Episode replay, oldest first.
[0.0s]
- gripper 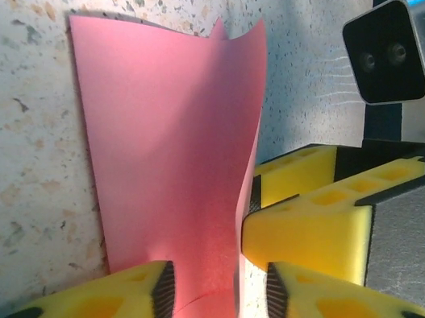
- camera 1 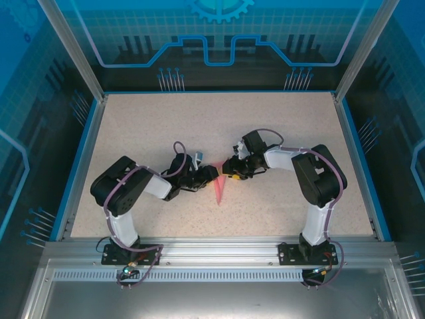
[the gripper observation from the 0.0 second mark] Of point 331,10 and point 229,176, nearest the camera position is point 229,176.
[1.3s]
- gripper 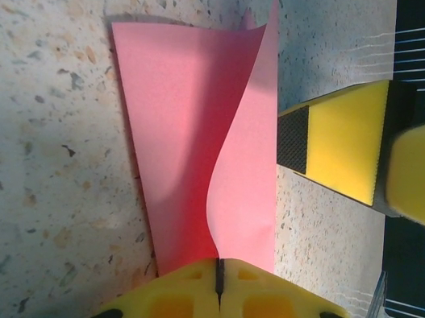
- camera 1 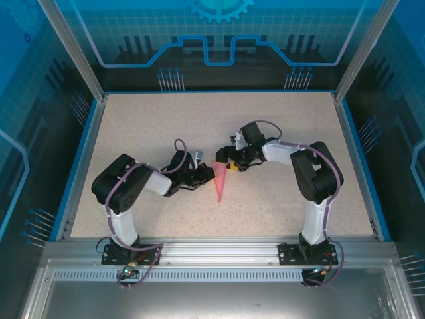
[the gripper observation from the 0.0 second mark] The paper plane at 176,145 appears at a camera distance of 4.3 in.
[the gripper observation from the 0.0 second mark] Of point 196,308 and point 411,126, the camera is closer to point 196,308.
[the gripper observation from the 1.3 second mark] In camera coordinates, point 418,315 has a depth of 24.3 in.
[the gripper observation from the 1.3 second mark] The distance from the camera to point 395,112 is 5.4 in.
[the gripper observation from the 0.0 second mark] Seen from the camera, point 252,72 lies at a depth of 5.6 in.
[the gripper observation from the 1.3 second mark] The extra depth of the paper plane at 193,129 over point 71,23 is 1.0 in.
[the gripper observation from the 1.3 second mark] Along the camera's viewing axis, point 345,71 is 10.4 in out.
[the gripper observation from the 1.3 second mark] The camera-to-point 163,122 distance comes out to 3.4 in.
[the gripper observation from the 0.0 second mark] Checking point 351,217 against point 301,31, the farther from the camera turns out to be point 301,31.
